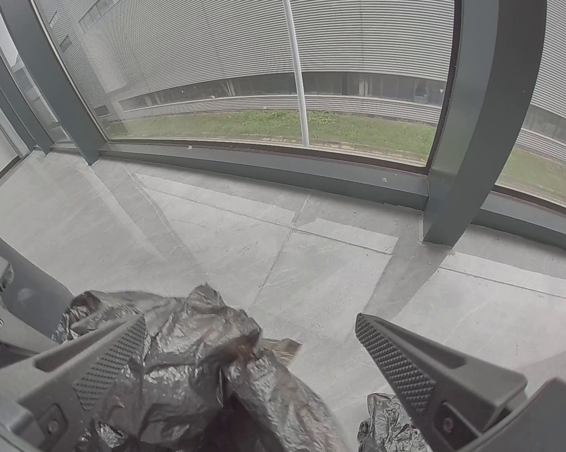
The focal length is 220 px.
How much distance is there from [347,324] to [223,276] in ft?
0.792

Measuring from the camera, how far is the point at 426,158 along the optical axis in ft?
1.455

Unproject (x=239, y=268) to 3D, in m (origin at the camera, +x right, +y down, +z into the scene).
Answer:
(-0.084, 0.085, 0.426)

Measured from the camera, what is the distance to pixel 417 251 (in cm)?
39.9

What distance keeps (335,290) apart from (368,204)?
21.5 cm

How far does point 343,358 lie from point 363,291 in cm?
11.5

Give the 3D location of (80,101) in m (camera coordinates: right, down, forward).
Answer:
(-0.980, -0.614, 0.697)

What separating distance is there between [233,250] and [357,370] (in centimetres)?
31.6

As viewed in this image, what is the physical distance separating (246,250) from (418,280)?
1.094 feet

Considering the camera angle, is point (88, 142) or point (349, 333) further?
point (88, 142)

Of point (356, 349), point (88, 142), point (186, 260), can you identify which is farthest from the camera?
point (88, 142)

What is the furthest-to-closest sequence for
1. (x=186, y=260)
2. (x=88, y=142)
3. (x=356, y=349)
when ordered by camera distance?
1. (x=88, y=142)
2. (x=186, y=260)
3. (x=356, y=349)

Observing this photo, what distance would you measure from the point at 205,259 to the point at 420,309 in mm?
414

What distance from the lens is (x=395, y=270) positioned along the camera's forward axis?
385 millimetres

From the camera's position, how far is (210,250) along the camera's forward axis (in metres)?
0.461

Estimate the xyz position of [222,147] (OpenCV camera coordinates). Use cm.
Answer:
(-18.4, -24.2, 63.7)

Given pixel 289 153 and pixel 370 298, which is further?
pixel 289 153

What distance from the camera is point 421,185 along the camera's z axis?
435 millimetres

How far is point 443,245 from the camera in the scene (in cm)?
39.5

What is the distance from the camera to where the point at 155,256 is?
1.521 ft

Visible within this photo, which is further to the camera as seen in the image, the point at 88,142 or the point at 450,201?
the point at 88,142

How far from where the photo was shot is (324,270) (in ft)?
1.327

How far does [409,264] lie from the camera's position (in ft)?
1.269
